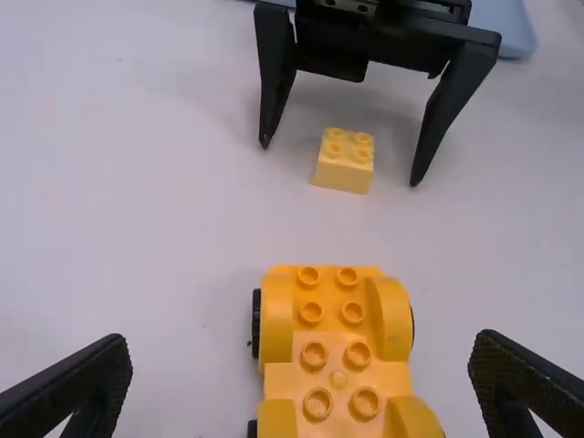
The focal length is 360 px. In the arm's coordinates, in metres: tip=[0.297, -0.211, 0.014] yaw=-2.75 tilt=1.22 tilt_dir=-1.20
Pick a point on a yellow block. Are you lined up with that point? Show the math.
Yellow block: at (335, 346)
Where the gripper would land if it went straight down: (296, 392)
Offset right in the image ~ 0.014 m
Offset up in the image ~ 0.016 m
Image right, in the arm's axes = (cos(yaw), sin(yaw)) = (cos(-2.75), sin(-2.75)) = (-0.924, -0.382)
Image up, in the arm's axes = (-sin(yaw), cos(yaw)) = (0.382, -0.924)
Move = offset right * image right + offset up * image up = 0.014 * (-0.924, -0.382) + 0.016 * (0.382, -0.924) = (-0.007, -0.020) m
New position = tip + move = (0.297, -0.211) + (-0.007, -0.020) = (0.290, -0.231) m
Distance to move = sqrt((-0.007)**2 + (-0.020)**2) = 0.021 m
Lined up (within 0.02 m)? 0.021 >= 0.02, so no
